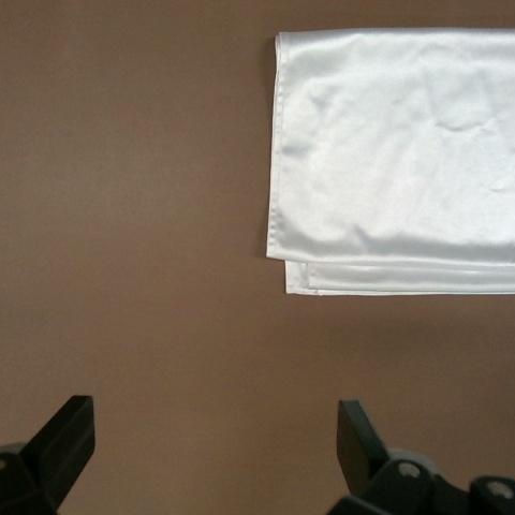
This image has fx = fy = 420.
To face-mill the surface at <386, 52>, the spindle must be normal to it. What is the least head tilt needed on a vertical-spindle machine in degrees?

9

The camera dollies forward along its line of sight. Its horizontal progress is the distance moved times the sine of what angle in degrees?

4

